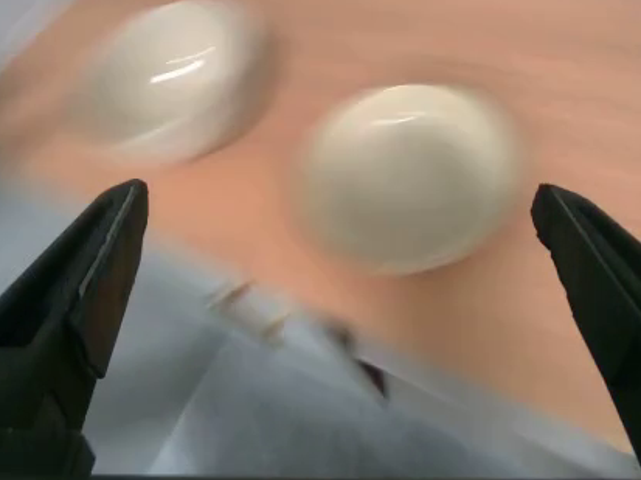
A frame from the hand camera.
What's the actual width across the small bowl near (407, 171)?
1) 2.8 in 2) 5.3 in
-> 2) 5.3 in
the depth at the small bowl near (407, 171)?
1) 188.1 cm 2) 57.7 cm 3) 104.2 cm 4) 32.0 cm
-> 4) 32.0 cm
